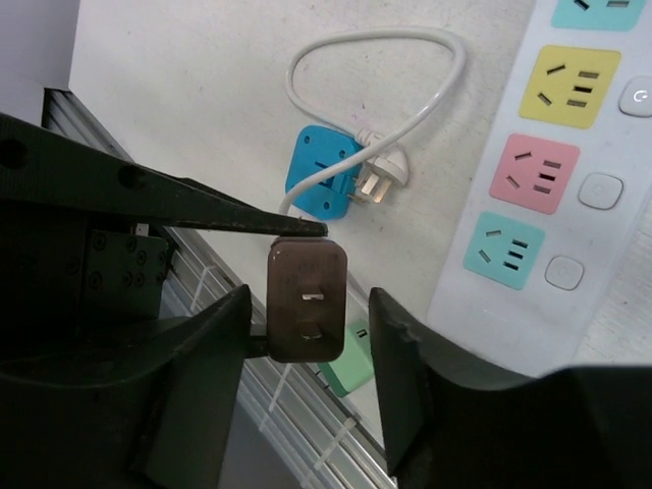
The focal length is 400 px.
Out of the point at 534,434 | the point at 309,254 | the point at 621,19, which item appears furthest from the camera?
the point at 621,19

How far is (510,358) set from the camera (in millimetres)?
215

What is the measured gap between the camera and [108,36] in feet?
1.705

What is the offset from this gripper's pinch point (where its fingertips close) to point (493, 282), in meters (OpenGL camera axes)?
(0.097, -0.001, -0.067)

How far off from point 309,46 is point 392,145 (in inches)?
4.71

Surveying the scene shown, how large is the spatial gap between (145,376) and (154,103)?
47.7cm

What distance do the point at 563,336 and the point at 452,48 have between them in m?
0.177

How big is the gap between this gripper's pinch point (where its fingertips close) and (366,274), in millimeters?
159

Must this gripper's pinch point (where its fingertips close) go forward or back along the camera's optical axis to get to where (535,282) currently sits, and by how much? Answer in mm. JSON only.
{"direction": "forward", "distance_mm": 54}

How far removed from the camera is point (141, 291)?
176 mm

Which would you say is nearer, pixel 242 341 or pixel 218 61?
pixel 242 341

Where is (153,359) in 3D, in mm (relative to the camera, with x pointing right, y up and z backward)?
(-35, -22, -81)

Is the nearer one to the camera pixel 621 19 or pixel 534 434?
pixel 534 434

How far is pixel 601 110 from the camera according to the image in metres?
0.179

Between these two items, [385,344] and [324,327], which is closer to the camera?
[385,344]

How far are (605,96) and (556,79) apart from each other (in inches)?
0.89

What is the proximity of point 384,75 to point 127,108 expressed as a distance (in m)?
0.377

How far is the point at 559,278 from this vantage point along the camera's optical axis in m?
0.196

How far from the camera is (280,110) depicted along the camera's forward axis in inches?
13.42

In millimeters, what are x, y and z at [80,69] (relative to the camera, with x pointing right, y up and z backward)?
(-361, 266, -581)

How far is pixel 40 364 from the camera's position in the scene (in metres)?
0.110

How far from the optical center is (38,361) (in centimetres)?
11.2

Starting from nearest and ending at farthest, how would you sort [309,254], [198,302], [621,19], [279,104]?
[309,254]
[621,19]
[279,104]
[198,302]

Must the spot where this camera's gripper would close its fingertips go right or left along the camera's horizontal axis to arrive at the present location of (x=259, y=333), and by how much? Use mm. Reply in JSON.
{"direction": "left", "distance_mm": 21}

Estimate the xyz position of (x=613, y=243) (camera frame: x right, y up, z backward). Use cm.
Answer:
(13.2, 0.3, -18.1)

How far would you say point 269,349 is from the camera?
135 mm

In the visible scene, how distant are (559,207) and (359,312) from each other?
16.4 cm
